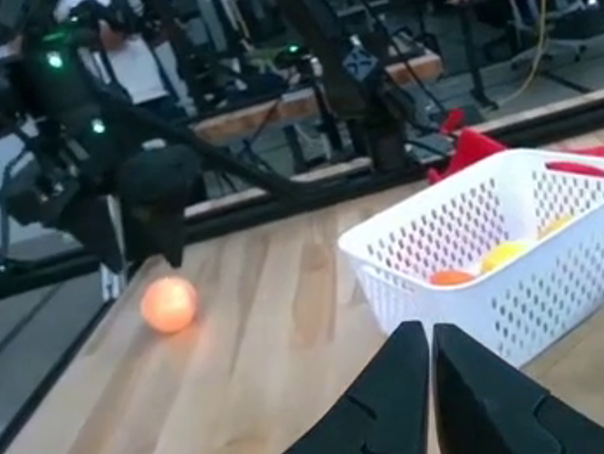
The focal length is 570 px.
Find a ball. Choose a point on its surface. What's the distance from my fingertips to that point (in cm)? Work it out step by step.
Where the fingertips would meet: pixel (443, 346), depth ≈ 10.9 cm
Ball: pixel (168, 306), depth ≈ 54.2 cm
Ahead = object depth − fingertip depth = 54.2 − 10.9 = 43.3 cm
Right of the fingertips ≈ -22.1 cm
Down from the fingertips ≈ 3.6 cm
Straight-line distance = √(ahead² + right² + down²) = √(43.3² + (-22.1)² + 3.6²) = 48.7 cm
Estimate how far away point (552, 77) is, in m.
3.845
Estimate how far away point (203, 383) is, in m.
0.460
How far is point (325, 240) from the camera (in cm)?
66.4
